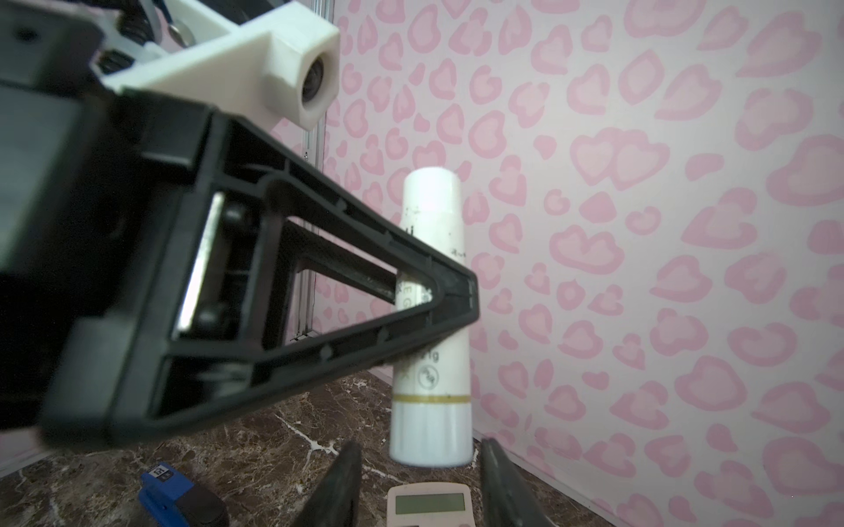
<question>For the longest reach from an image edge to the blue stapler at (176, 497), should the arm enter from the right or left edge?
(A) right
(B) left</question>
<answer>A</answer>
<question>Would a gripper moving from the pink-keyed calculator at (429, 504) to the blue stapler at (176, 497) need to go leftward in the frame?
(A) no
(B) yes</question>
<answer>B</answer>
